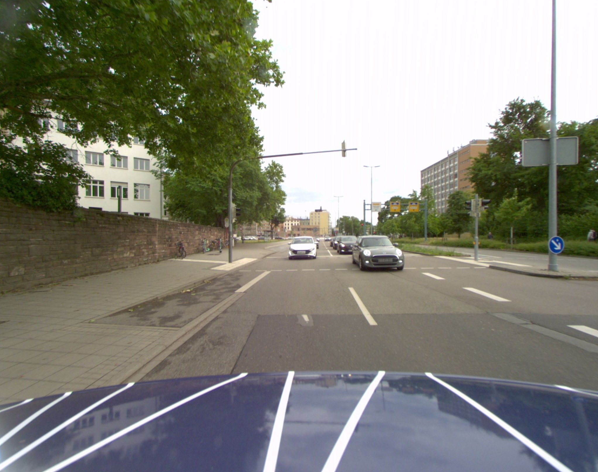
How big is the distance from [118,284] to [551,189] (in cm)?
4669

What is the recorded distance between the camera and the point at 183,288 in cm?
818

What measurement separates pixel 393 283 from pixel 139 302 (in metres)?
7.39

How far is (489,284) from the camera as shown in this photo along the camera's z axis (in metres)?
8.45

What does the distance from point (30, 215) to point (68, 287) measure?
2224 mm

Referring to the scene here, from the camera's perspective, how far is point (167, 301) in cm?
687

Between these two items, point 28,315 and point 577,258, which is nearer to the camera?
point 28,315

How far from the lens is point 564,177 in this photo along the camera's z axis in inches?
1160

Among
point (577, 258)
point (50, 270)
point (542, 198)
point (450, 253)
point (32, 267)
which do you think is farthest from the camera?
point (542, 198)

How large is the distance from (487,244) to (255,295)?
1204 inches

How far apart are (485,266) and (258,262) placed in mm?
11837

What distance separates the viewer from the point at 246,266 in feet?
48.4

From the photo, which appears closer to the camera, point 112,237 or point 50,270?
point 50,270

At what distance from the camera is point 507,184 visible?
38.9m

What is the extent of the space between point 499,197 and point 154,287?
4228 centimetres

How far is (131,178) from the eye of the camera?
31625 mm

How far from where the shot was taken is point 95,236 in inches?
366

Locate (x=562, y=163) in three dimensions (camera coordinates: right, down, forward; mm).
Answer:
(9249, -2553, 9683)

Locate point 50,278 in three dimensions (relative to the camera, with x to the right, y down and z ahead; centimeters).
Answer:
(-712, 123, 743)

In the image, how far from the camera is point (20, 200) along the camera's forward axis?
6.37m

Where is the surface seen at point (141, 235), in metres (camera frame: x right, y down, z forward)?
(-7.28, -0.02, 12.09)

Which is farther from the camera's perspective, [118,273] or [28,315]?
[118,273]

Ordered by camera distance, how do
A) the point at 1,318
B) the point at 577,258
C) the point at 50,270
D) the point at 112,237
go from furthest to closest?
the point at 577,258 → the point at 112,237 → the point at 50,270 → the point at 1,318
